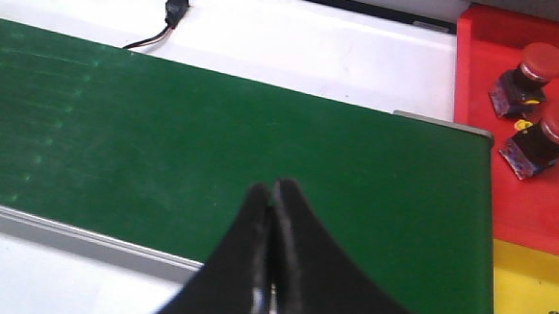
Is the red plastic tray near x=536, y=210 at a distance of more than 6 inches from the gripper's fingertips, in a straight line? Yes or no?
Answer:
Yes.
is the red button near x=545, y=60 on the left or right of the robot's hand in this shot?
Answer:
right
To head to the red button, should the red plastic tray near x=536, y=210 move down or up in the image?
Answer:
up
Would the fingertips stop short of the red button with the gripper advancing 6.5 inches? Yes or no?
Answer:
Yes.
